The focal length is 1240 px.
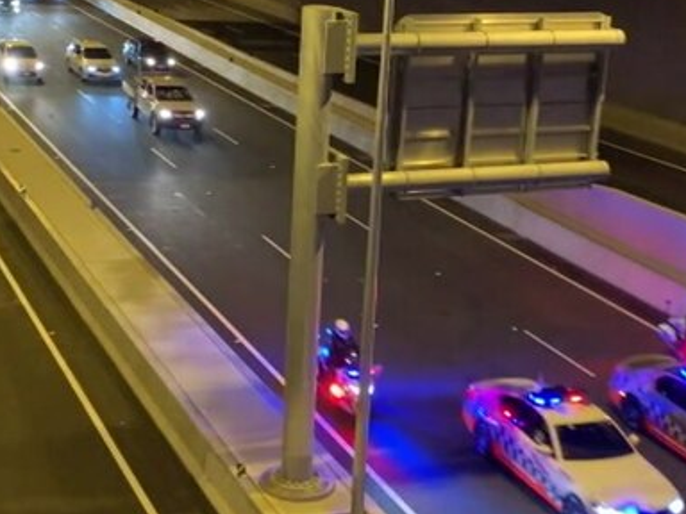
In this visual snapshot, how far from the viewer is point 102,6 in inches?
2347

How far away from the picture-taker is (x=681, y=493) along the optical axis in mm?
18266

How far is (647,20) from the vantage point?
4578cm

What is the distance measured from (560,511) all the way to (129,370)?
6.74 m

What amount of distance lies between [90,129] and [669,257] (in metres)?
18.1

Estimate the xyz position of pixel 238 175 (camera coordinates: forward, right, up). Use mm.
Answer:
(33271, -2809, 2183)

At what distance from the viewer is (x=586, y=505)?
53.9 feet

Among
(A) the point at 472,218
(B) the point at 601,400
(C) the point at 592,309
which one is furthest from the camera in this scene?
(A) the point at 472,218

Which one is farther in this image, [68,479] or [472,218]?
[472,218]

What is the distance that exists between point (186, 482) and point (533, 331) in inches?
381

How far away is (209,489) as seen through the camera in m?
15.8

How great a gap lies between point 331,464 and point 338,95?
27229 mm

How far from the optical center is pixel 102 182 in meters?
31.5

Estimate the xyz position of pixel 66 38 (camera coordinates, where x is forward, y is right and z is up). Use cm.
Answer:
(5166, -1164, 923)

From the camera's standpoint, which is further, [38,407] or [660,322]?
[660,322]

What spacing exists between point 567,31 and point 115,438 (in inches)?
319

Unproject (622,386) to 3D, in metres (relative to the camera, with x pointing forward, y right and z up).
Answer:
(20.48, 4.50, -2.08)

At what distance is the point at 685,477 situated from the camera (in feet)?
61.7

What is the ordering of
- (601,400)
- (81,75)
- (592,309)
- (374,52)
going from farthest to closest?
(81,75) → (592,309) → (601,400) → (374,52)

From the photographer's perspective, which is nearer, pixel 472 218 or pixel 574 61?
pixel 574 61

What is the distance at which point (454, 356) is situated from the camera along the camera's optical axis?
73.5 feet

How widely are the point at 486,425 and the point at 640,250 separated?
10.2m

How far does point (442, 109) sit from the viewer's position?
14.3 metres
